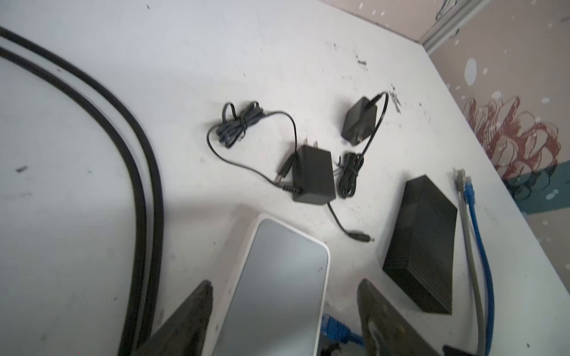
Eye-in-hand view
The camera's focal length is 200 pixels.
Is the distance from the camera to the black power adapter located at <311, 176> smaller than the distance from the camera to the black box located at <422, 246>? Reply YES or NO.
YES
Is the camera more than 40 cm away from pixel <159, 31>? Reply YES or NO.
NO
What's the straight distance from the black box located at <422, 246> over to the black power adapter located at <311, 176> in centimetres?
Approx. 14.5 cm
